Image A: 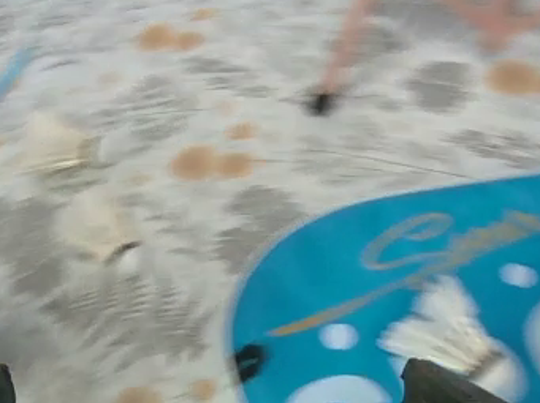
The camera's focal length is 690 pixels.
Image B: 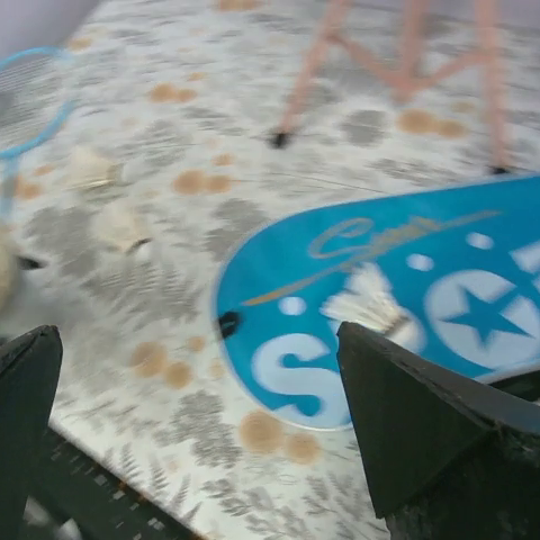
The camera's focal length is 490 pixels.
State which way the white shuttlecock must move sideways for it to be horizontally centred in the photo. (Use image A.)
right
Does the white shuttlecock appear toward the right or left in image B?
left
